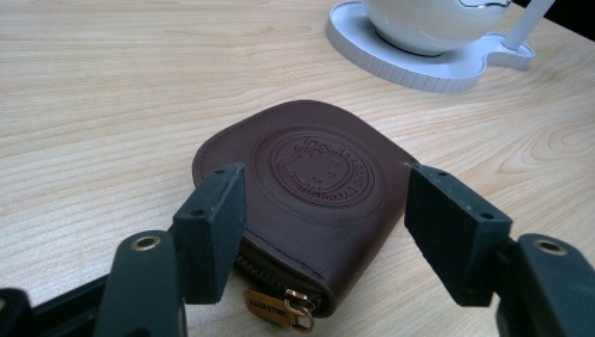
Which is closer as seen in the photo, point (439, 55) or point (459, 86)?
point (459, 86)

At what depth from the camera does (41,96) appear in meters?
0.17

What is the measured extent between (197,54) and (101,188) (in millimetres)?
138

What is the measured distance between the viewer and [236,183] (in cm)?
8.7

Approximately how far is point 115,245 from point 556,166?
298 mm

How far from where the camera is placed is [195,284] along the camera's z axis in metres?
0.07

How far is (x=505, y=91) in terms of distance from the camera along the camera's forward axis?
0.30 metres

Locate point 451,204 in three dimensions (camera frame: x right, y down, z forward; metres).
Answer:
(0.040, 0.009, 0.077)

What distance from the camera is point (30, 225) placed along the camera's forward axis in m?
0.13

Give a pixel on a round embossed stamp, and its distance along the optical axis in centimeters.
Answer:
[324, 169], 14.1 centimeters

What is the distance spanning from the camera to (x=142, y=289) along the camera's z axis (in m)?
0.05

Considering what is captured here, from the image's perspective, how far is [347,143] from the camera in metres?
0.16

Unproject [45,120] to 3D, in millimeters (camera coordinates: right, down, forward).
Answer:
(-137, -26, 164)

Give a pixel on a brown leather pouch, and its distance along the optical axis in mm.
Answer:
[309, 197], 126 mm

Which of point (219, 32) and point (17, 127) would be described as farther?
point (219, 32)

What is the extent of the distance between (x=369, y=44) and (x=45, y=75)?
0.25m

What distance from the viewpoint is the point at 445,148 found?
8.67 inches

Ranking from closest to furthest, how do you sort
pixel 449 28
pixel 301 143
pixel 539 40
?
1. pixel 301 143
2. pixel 449 28
3. pixel 539 40

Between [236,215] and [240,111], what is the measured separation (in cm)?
12.9
